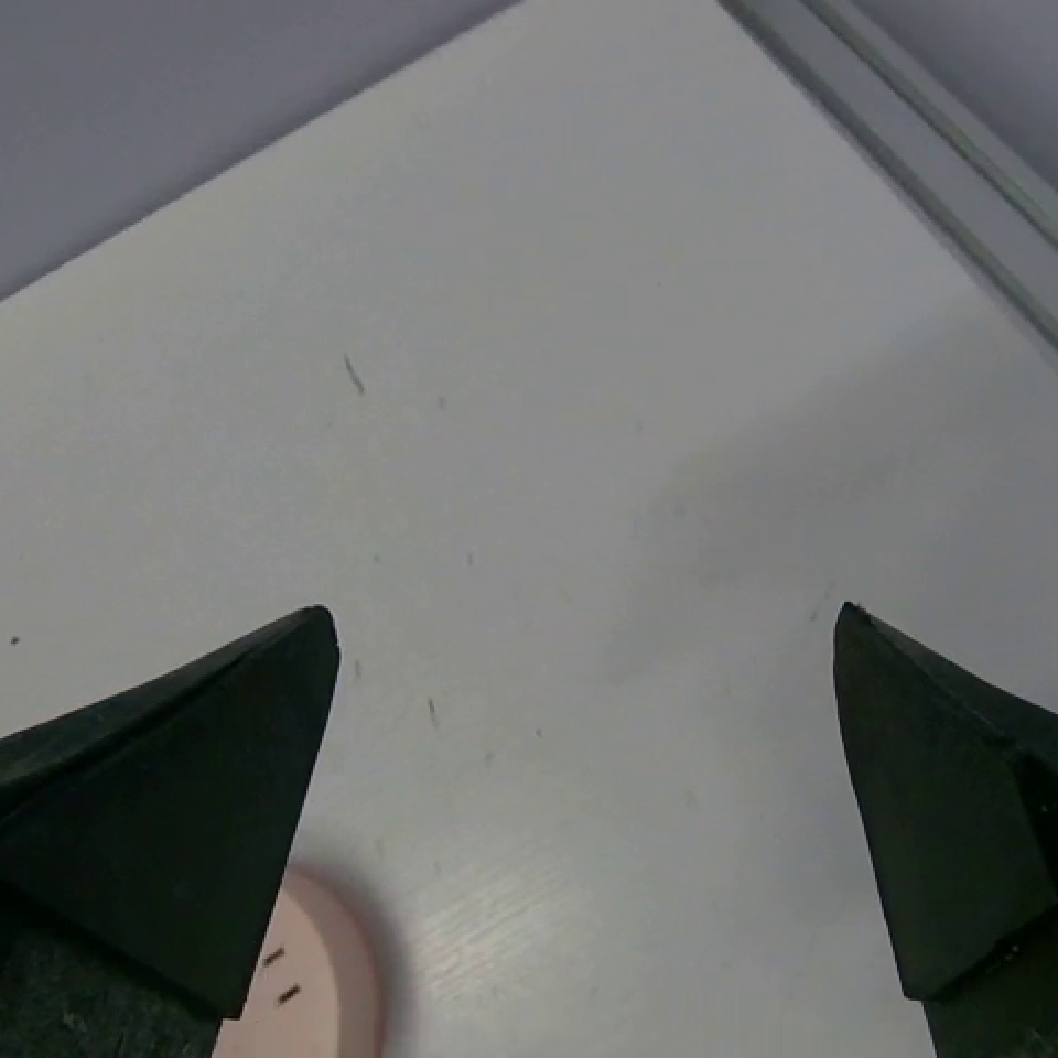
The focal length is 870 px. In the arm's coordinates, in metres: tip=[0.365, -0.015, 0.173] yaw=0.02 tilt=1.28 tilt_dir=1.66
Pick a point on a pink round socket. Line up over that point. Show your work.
Pink round socket: pixel (316, 990)
Spot straight below the gripper: (711, 758)
Offset right in the image ≈ -0.121 m
Offset up in the image ≈ -0.072 m
Image right, in the arm's axes = (cos(yaw), sin(yaw)) = (cos(0.02), sin(0.02)) = (1.000, 0.020)
Image up, in the arm's axes = (-sin(yaw), cos(yaw)) = (-0.020, 1.000)
Move = offset right × image right + offset up × image up = -0.121 × (1.000, 0.020) + (-0.072) × (-0.020, 1.000) = (-0.120, -0.074) m
Goal = tip + move = (0.365, -0.015) + (-0.120, -0.074) = (0.245, -0.089) m
Length of the move = √((-0.120)² + (-0.074)²) = 0.141 m
Already lined up (within 0.02 m)? 0.141 ≥ 0.02, so no
